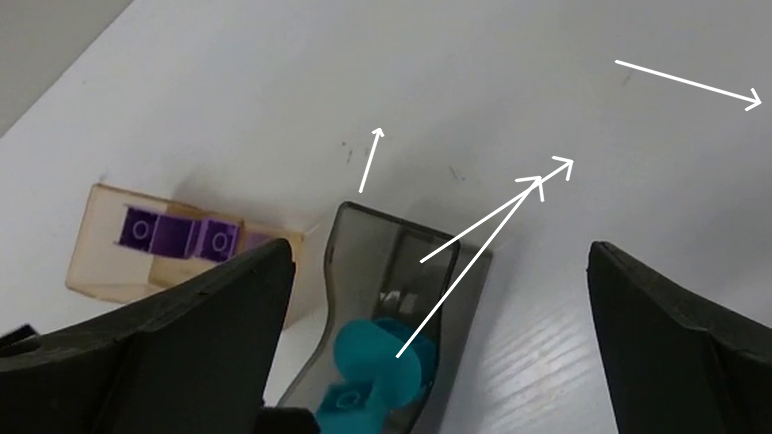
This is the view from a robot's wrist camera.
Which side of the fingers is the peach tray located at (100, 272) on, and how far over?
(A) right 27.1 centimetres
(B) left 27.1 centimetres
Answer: B
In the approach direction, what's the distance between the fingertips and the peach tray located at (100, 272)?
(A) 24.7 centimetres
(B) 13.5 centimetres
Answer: B
